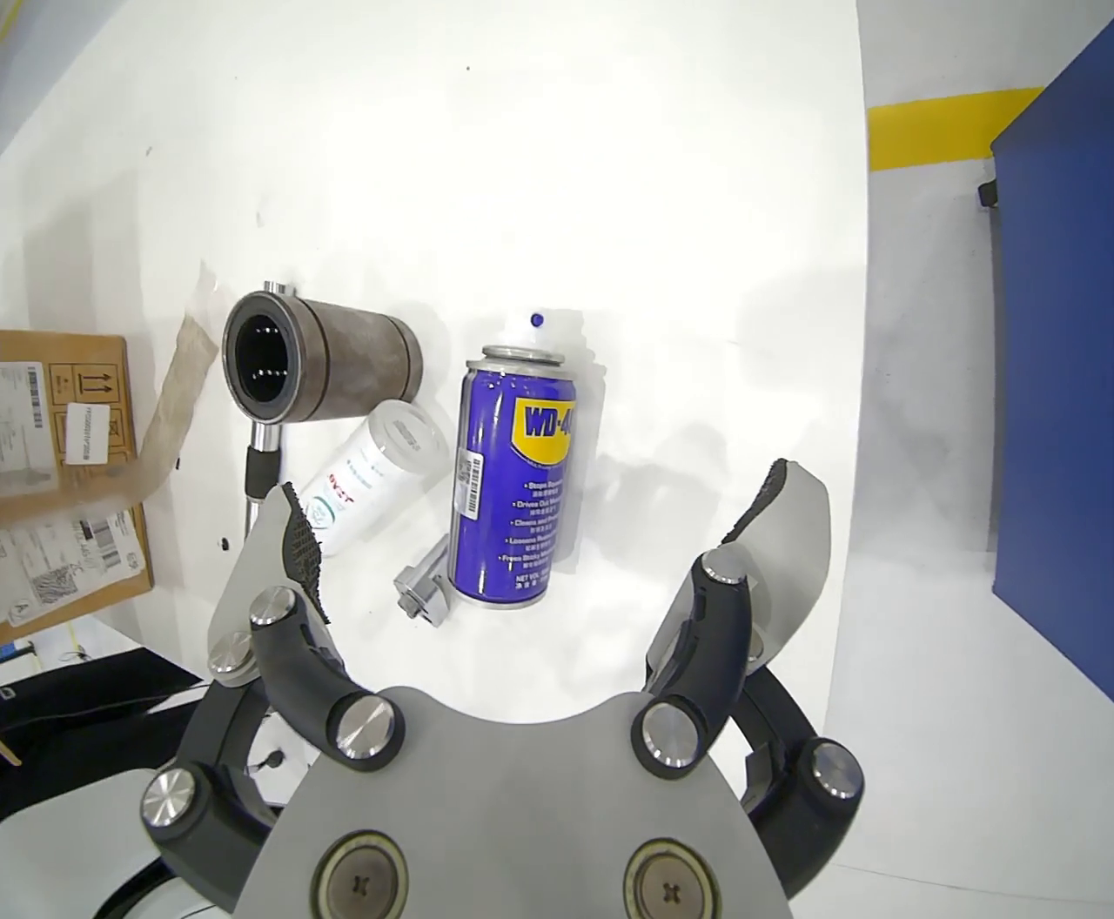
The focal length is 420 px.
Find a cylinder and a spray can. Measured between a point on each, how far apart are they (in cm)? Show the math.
Cylinder: pixel (324, 360), depth: about 15.8 cm
Spray can: pixel (513, 471), depth: about 15.2 cm
Difference in the image plane: about 8.2 cm
Depth difference = 15.8 - 15.2 = 0.6 cm
Distance = sqrt(difference in the image plane^2 + depth difference^2) = sqrt(8.2^2 + 0.6^2) = 8.2 cm
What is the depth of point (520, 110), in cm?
16.9
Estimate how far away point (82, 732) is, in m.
0.72
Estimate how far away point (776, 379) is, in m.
0.14
